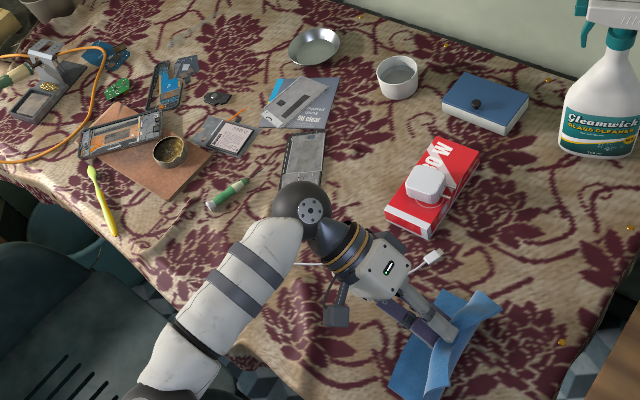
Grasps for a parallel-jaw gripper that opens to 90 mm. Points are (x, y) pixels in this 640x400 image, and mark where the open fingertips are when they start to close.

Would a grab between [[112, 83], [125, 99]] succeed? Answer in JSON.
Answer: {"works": true}

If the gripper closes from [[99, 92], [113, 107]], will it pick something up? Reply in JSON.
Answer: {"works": false, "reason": "slips"}

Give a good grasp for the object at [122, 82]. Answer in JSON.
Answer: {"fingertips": [[101, 104], [136, 79]]}

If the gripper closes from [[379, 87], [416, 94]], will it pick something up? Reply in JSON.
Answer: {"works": true}

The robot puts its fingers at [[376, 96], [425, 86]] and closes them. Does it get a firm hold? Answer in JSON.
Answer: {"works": true}

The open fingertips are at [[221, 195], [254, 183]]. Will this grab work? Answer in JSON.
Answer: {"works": false, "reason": "slips"}

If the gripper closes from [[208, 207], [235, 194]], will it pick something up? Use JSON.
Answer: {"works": false, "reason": "finger_hits_object"}

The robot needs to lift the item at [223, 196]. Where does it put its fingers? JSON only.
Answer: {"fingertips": [[226, 182], [249, 197]]}

